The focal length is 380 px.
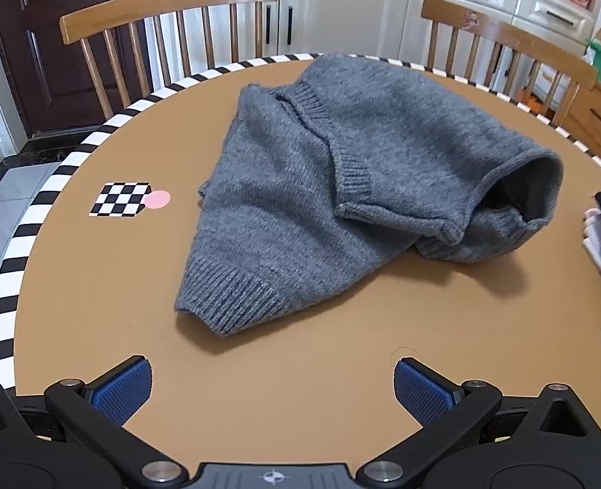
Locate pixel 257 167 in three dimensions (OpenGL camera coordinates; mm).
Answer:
(-40, 73, -357)

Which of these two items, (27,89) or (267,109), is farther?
(27,89)

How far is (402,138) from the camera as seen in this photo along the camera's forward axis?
1.149 ft

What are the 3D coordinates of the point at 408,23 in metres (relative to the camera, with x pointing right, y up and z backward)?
(0.381, 0.759, -1.117)

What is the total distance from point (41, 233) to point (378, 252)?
32.7 centimetres

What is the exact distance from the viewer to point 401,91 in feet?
1.165

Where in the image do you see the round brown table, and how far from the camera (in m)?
[321, 352], 0.279 m

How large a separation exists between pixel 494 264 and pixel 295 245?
0.208 metres

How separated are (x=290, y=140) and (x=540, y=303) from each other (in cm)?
29.6

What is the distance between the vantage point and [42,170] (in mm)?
1603

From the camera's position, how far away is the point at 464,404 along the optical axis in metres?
0.082

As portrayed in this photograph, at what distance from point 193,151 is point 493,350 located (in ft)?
1.218

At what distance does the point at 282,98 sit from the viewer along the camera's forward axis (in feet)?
1.337

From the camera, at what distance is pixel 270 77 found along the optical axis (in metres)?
0.574

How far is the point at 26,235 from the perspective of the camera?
321 mm

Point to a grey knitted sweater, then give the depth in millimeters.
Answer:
(351, 169), 332 millimeters

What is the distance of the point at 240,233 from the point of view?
31.8 cm

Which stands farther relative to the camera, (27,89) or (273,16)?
(27,89)

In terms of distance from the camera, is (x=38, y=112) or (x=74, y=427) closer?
(x=74, y=427)
